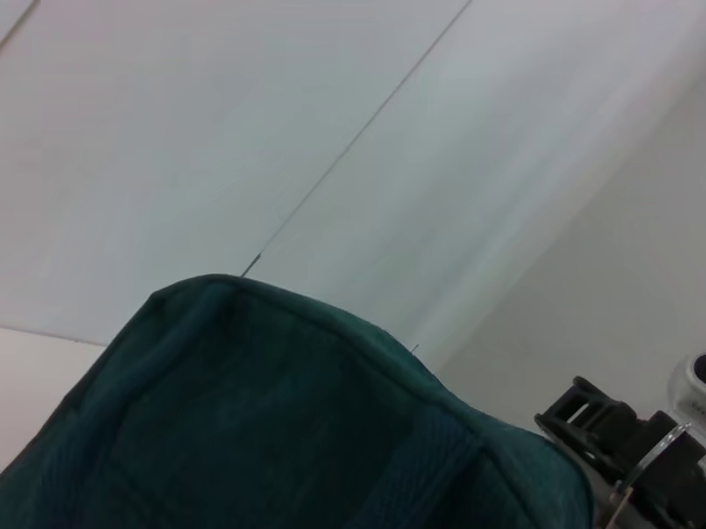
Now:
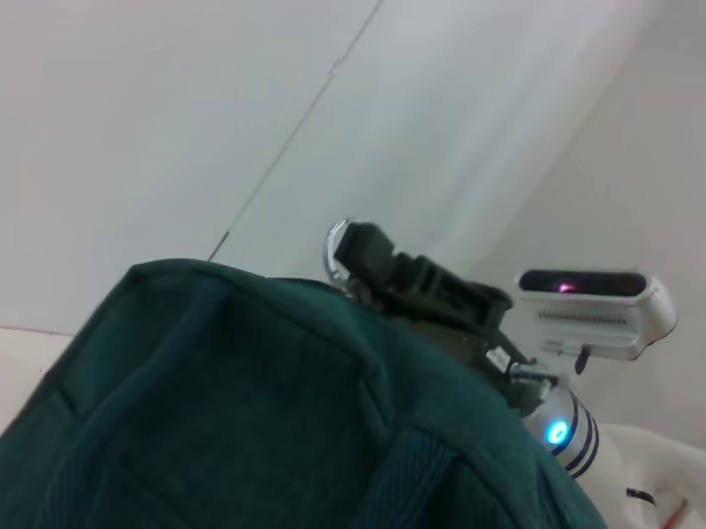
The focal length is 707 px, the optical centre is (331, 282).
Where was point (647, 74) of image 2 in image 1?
[687, 127]
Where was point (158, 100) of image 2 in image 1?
[207, 124]
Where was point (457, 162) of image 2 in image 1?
[490, 199]
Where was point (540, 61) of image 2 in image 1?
[582, 106]
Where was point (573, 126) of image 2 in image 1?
[609, 171]
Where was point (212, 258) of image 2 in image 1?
[240, 278]
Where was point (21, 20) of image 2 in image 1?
[84, 39]
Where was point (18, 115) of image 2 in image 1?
[70, 130]
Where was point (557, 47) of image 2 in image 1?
[601, 94]
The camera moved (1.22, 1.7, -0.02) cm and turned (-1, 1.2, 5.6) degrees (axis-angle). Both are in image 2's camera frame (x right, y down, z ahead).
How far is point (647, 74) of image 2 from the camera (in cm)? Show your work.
Match in image 1: (687, 127)
Lens distortion: small
Corrected for the turn = (687, 127) rotated by (1, -1.2, -5.6) degrees = (653, 83)
Parallax in y = 83 - 74 = 9 px, too small to triangulate
Estimated depth: about 160.0 cm
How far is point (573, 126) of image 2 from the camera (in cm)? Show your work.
Match in image 1: (609, 171)
Lens distortion: small
Corrected for the turn = (609, 171) rotated by (1, -1.2, -5.6) degrees = (580, 133)
Parallax in x = 580 - 573 = 7 px, too small to triangulate
Estimated depth: about 156.8 cm
